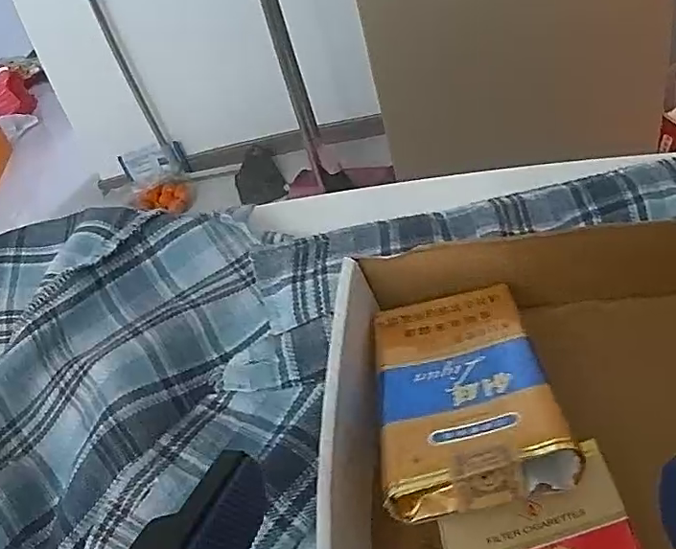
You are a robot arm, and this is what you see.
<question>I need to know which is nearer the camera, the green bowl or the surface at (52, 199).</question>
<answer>I'd need a view that shows the green bowl, and this one doesn't.</answer>
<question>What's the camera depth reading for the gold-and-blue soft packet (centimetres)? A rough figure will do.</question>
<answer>18cm.</answer>
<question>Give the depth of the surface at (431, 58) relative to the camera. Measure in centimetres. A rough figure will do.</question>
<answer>91cm.</answer>
